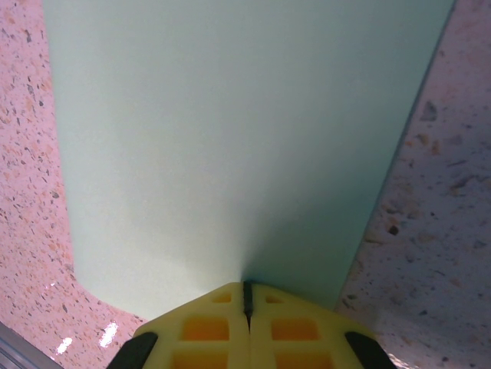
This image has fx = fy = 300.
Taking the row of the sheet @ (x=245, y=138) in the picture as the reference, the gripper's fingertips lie below it.
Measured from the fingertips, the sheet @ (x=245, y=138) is 5 centimetres away.
